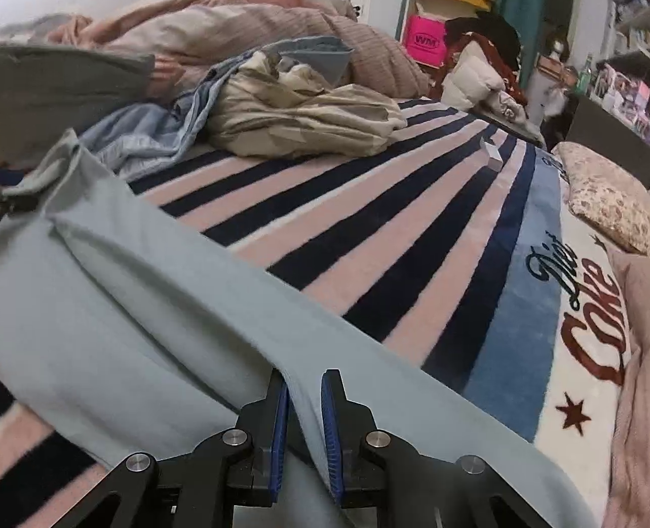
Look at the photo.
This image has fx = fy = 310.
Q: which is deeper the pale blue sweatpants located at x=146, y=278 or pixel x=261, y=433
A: pale blue sweatpants located at x=146, y=278
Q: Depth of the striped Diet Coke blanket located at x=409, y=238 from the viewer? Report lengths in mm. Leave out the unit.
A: 282
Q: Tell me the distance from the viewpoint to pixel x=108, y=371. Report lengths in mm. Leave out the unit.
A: 136
